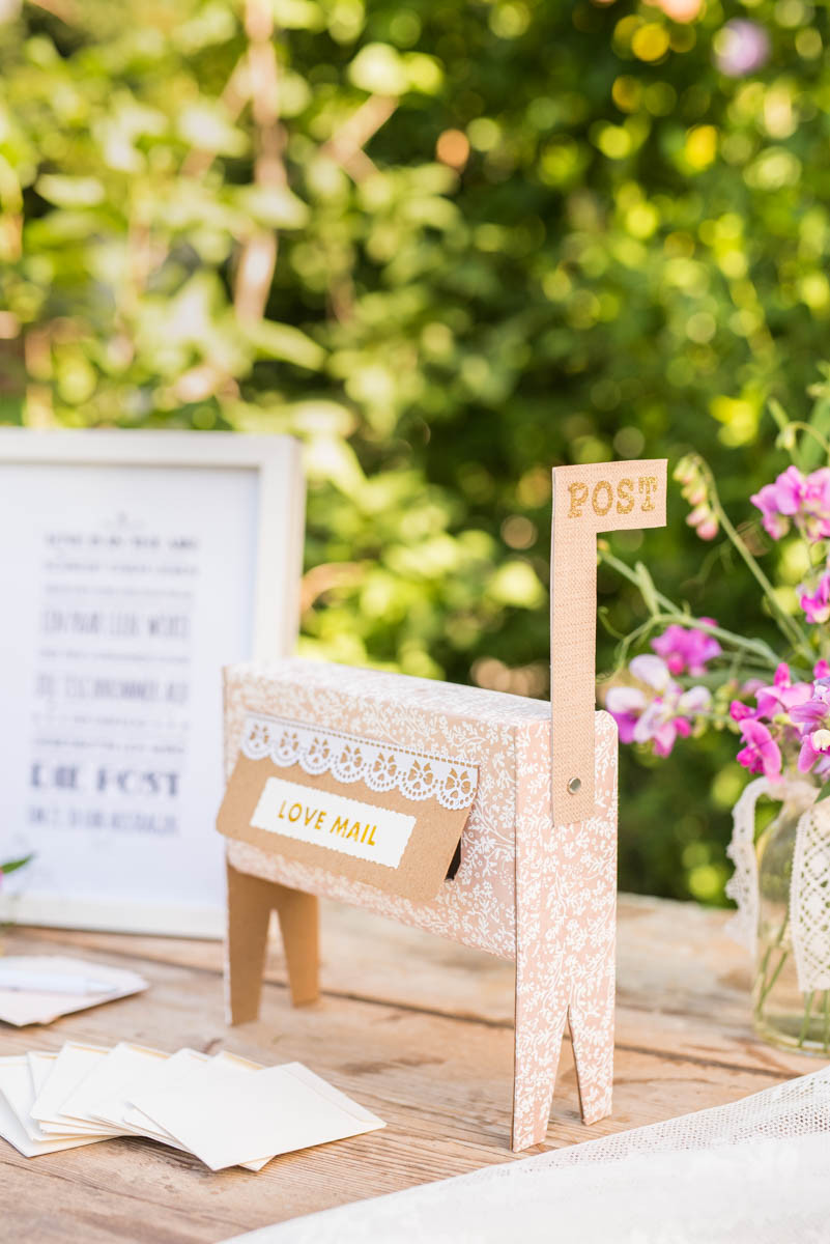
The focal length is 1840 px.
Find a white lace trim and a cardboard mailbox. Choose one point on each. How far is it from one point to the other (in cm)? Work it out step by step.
White lace trim: pixel (361, 760), depth ≈ 99.9 cm
Cardboard mailbox: pixel (447, 814), depth ≈ 95.0 cm
Difference in the image plane ≈ 5.2 cm
Depth difference = 99.9 − 95.0 = 4.9 cm
Total distance = √(difference in the image plane² + depth difference²) = √(5.2² + 4.9²) = 7.1 cm
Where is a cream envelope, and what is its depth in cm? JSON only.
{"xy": [254, 1114], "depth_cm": 96.3}
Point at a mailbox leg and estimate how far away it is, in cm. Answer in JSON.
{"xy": [595, 1020], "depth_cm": 97.9}
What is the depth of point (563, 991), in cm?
95.7
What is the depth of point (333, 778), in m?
1.009
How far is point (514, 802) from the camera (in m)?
0.925
